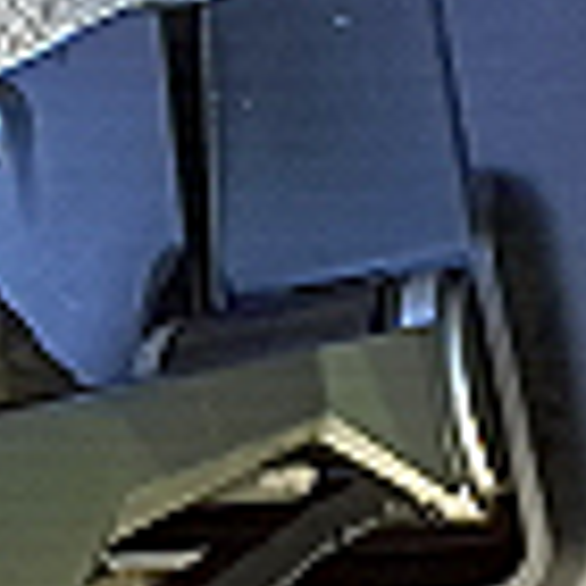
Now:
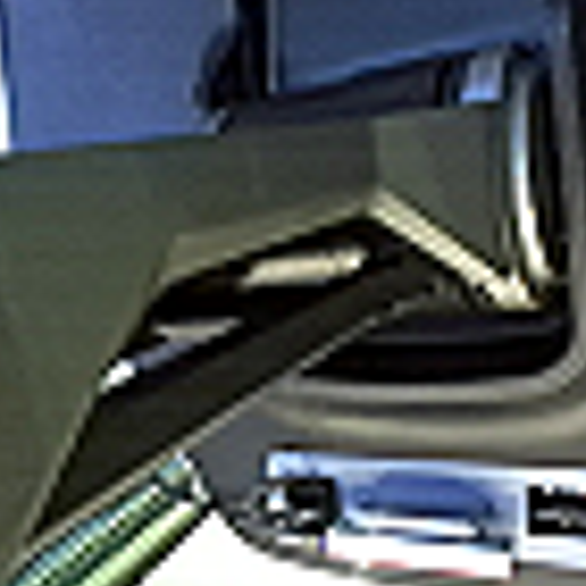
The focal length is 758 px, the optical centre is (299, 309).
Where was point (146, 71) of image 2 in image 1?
[95, 285]
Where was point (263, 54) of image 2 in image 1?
[207, 270]
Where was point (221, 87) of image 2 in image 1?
[170, 300]
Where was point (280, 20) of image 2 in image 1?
[225, 240]
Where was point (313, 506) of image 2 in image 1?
out of view
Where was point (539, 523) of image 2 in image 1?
out of view
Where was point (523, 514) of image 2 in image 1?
out of view
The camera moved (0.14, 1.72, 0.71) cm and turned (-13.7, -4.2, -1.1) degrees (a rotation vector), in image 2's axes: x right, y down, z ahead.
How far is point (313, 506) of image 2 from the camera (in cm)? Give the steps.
Same point in image 1: out of view, so can't triangulate
Estimated depth ≈ 48.2 cm
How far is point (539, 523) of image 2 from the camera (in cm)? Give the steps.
Same point in image 1: out of view, so can't triangulate
Estimated depth ≈ 40.8 cm
